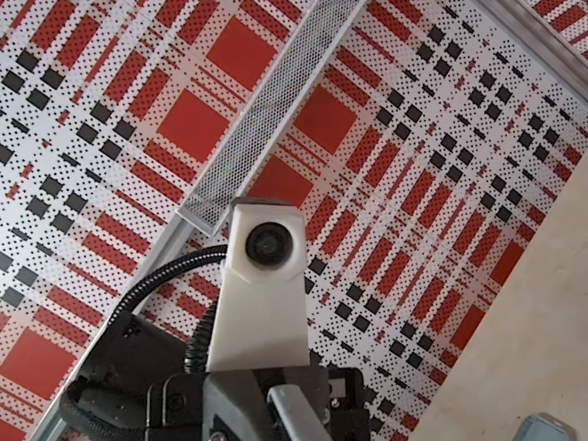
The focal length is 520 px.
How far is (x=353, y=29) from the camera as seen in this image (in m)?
0.758

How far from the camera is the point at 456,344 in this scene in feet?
2.565

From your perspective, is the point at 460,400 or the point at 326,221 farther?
the point at 326,221

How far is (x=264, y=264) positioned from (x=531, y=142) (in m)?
0.668

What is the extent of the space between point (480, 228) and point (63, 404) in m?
0.624

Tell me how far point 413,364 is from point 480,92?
0.405 metres

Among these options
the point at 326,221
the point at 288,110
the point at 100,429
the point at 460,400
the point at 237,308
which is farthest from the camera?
the point at 326,221

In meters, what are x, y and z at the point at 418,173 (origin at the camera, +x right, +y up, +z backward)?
(0.192, 0.066, -0.769)

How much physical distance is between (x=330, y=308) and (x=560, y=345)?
13.29 inches

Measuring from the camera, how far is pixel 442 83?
0.767 metres

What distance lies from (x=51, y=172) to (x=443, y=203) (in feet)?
1.773

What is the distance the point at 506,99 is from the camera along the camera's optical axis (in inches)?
30.41

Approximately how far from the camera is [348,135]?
2.499 feet

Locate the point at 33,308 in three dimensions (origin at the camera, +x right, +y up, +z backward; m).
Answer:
(-0.333, -0.111, -0.749)

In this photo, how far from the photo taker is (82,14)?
0.741 metres

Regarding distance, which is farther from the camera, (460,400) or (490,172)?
(490,172)

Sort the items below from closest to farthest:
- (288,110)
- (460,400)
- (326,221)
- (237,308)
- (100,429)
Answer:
(237,308), (100,429), (460,400), (288,110), (326,221)

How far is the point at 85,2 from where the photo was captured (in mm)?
740

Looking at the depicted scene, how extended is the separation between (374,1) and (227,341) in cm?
63.7

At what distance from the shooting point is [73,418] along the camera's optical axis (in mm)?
329

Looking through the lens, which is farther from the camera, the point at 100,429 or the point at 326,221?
the point at 326,221

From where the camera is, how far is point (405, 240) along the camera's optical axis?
0.770 metres

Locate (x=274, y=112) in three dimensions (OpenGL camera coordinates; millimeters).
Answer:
(-19, 133, -712)
